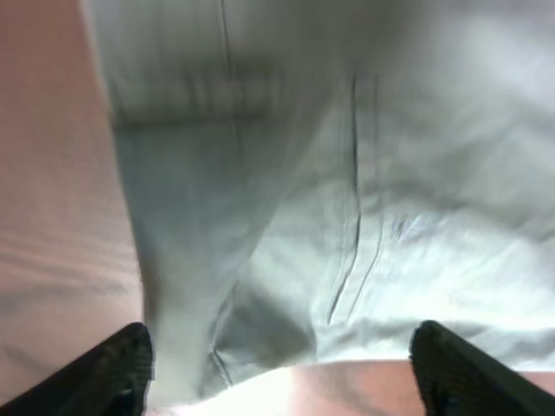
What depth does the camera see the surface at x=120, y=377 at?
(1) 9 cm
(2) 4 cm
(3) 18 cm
(1)
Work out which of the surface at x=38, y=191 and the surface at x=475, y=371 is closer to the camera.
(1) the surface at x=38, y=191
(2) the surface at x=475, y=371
(2)
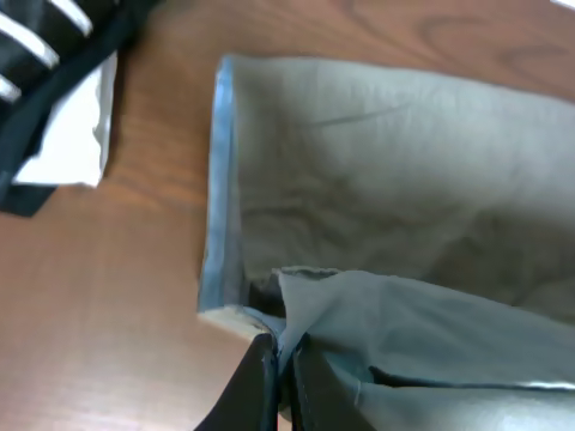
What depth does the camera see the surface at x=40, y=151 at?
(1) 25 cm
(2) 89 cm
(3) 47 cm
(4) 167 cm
(1)
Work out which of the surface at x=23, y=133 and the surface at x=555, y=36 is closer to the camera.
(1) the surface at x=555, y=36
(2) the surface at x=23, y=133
(2)
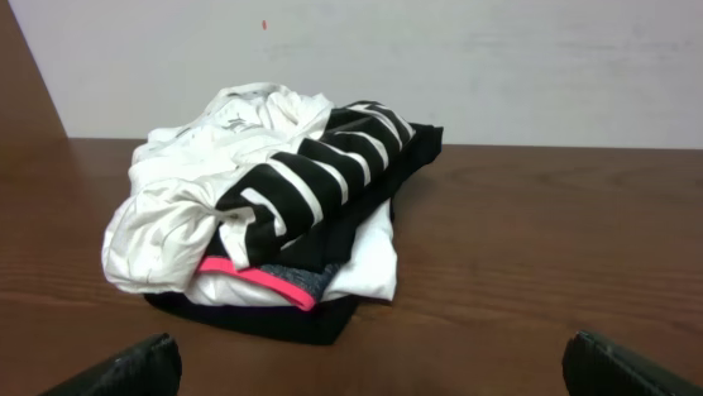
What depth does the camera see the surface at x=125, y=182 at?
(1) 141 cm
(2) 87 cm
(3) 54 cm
(3)
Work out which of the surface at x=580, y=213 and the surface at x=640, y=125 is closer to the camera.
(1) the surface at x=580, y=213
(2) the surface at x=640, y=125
(1)
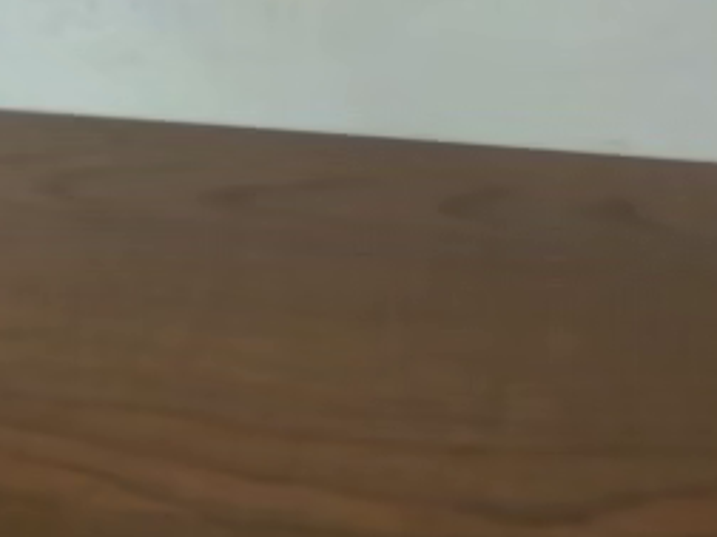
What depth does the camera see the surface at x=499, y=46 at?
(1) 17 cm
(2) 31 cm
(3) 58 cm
(3)
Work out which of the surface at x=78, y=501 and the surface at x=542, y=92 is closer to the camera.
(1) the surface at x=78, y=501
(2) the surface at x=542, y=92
(1)
